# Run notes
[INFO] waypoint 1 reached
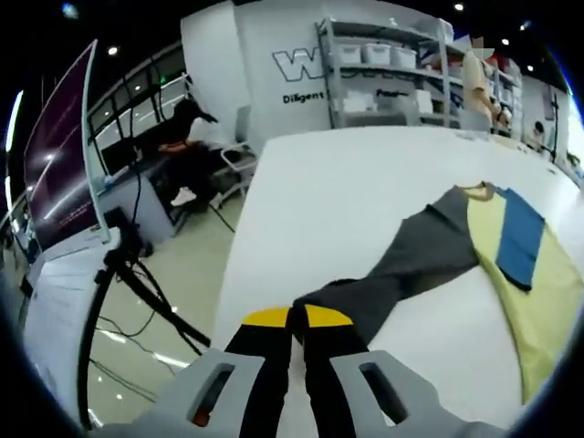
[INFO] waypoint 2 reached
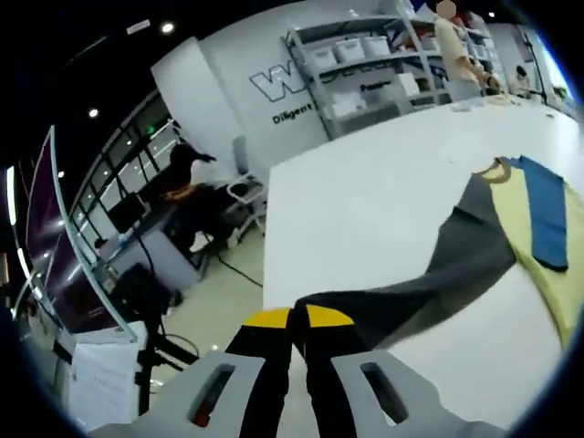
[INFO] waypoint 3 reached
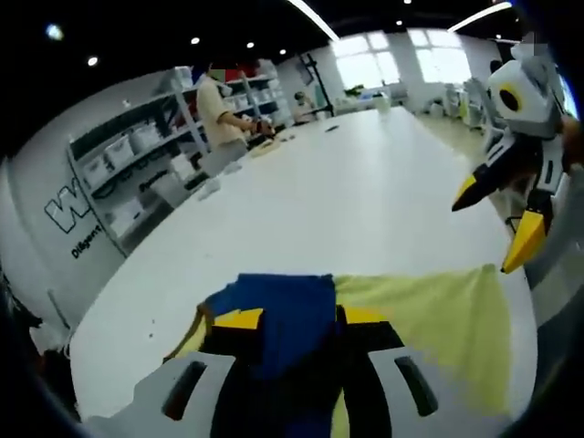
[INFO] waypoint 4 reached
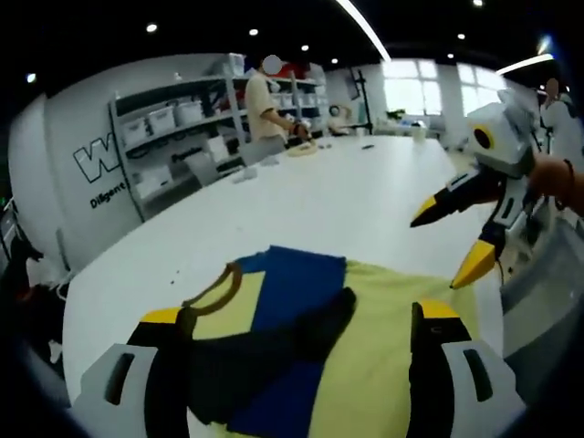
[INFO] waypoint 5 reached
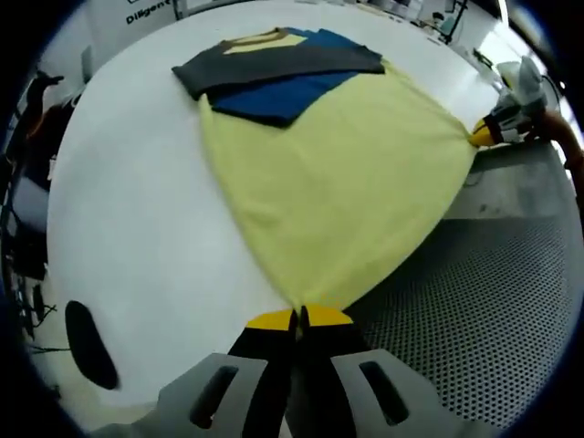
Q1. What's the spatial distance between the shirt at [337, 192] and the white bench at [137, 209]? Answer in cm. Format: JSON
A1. {"value_cm": 17.7}

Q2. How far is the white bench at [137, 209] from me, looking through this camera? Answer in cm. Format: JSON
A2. {"value_cm": 13.2}

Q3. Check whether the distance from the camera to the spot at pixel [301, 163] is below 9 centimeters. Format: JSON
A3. {"value": false}

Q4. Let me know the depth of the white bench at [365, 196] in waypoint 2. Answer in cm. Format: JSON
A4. {"value_cm": 39.3}

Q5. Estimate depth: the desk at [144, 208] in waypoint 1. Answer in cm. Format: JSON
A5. {"value_cm": 141.7}

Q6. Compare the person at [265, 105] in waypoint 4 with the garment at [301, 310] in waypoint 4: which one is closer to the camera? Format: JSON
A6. {"value": "garment"}

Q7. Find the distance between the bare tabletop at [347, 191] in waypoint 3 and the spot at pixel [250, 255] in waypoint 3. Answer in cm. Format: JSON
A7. {"value_cm": 25.1}

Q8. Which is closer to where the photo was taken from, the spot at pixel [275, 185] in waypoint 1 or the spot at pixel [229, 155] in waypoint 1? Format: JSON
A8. {"value": "spot at pixel [275, 185] in waypoint 1"}

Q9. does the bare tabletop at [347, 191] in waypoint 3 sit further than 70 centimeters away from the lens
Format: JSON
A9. {"value": false}

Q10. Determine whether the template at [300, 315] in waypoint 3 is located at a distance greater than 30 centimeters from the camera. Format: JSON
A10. {"value": false}

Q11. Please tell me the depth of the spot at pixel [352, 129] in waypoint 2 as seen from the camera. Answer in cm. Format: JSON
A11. {"value_cm": 223.2}

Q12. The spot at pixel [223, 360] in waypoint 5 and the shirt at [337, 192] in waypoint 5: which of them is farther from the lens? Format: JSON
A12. {"value": "shirt at [337, 192] in waypoint 5"}

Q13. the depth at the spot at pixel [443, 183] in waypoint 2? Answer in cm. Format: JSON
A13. {"value_cm": 30.5}

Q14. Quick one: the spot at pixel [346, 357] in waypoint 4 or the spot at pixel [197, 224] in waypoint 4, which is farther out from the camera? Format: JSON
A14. {"value": "spot at pixel [197, 224] in waypoint 4"}

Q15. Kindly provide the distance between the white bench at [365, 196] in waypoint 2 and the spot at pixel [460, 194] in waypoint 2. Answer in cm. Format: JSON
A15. {"value_cm": 20.4}

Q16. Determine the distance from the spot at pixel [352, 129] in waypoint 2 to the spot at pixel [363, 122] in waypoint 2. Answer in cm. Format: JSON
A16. {"value_cm": 18.0}

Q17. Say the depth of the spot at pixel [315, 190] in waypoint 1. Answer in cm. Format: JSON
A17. {"value_cm": 40.2}

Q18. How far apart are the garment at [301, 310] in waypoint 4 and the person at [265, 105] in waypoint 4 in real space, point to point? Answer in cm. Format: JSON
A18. {"value_cm": 145.7}

